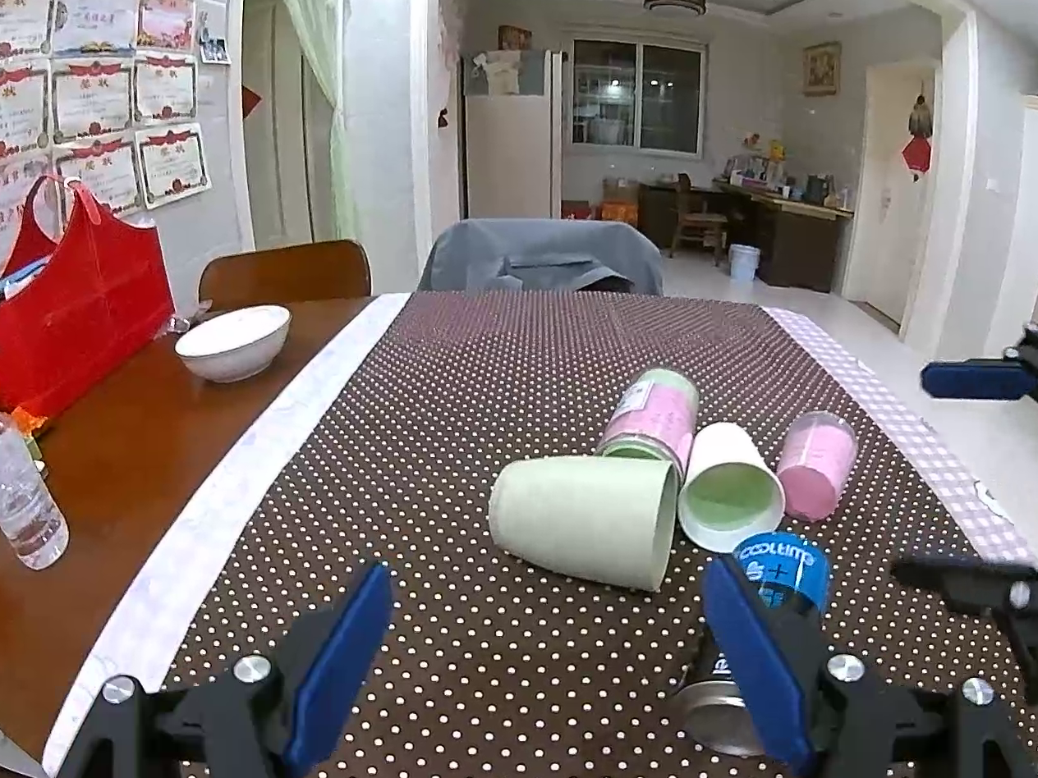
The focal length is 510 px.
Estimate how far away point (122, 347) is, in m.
0.642
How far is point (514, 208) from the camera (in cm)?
365.3
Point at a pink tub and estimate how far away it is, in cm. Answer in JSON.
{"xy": [816, 464], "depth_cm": 33.5}
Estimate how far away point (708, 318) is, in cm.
74.2
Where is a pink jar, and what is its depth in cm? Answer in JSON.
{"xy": [651, 414], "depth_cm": 36.5}
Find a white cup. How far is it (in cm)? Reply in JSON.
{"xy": [731, 485], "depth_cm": 32.8}
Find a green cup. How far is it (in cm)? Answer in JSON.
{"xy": [582, 521], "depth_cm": 27.6}
